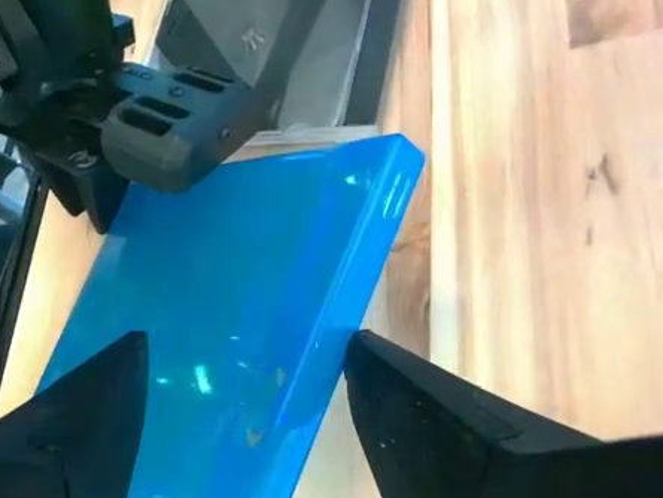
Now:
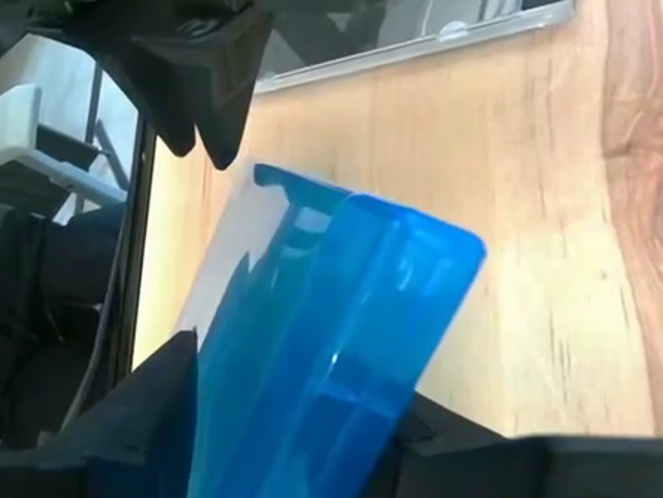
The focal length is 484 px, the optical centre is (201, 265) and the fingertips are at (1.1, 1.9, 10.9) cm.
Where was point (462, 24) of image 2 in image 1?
[305, 126]
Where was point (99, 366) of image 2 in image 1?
out of view
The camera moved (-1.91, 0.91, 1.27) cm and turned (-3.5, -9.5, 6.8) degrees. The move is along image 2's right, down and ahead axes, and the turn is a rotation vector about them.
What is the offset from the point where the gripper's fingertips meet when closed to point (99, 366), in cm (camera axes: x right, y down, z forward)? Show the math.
Same point in image 1: out of view, so can't triangulate
Depth by eye ≈ 29.0 cm
Right of the camera = (x − centre x) × depth ÷ focal length = (99 − 201) × 29.0 ÷ 484 = -6.1 cm
Down from the camera = (y − centre y) × depth ÷ focal length = (366 − 265) × 29.0 ÷ 484 = 6.1 cm
From the fingertips = (right, down, depth) − fingertips = (-6.1, 6.1, 29.0) − (1.1, 1.9, 10.9) = (-7.2, 4.2, 18.1) cm
Between the fingers? no
